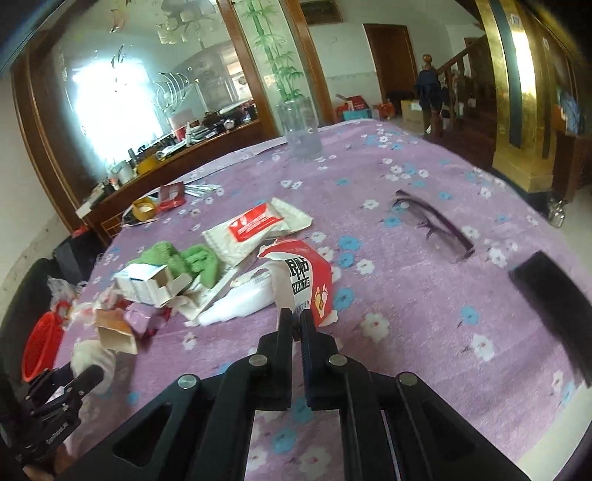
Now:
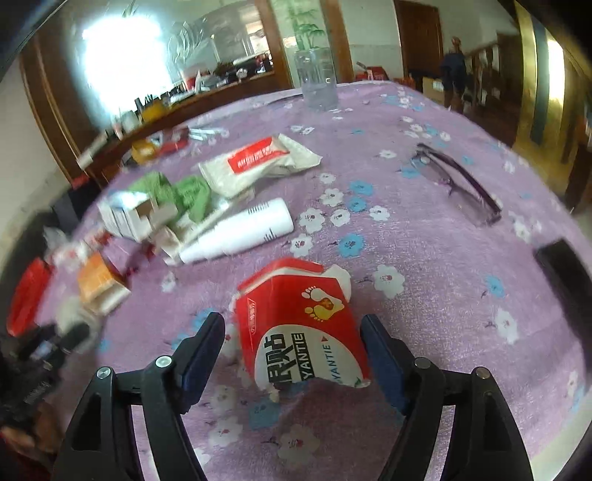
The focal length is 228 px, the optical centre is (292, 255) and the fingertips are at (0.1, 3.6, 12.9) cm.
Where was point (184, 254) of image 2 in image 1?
[201, 318]
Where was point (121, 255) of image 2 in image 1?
[140, 319]
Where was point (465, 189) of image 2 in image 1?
[442, 229]
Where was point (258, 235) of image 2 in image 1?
[265, 298]
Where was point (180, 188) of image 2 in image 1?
[188, 256]
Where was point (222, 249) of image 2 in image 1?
[235, 312]
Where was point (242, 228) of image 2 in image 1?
[251, 293]
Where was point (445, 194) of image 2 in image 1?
[424, 238]
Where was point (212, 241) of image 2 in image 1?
[226, 305]
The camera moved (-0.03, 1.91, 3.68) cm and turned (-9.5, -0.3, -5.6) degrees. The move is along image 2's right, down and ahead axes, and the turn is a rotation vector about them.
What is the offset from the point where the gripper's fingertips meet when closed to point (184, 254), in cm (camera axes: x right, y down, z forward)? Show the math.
In image 1: (201, 318)
Lens distortion: small
Corrected for the turn = (201, 318) rotated by (9.5, 0.3, 5.6) degrees = (201, 270)
Disparity in x = 201 - 184 = 17 px
Pixels from centre = 201 - 292 = -91 px
Depth = (focal length * move right - pixels from centre * move ahead) / disparity = (228 * (-0.03) - (-91) * 3.68) / 17 = (-6.84 - (-334.88)) / 17 = 328.04 / 17 = 19.3 cm
Right of the camera: about -10.0 cm
Down from the camera: about -0.1 cm
Offset = (right, down, depth) - fingertips = (-10.0, -0.1, 19.3) - (0.1, 3.6, 12.9) = (-10.1, -3.7, 6.4) cm
Between the fingers? no
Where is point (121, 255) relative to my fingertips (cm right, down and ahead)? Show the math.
In image 1: (140, 319)
Lens distortion: too large to triangulate
Estimated depth: about 18.6 cm
Right of the camera: about -17.7 cm
Down from the camera: about -0.1 cm
Offset = (right, down, depth) - fingertips = (-17.7, -0.1, 18.6) - (0.1, 3.6, 12.9) = (-17.8, -3.7, 5.7) cm
Between the fingers? no
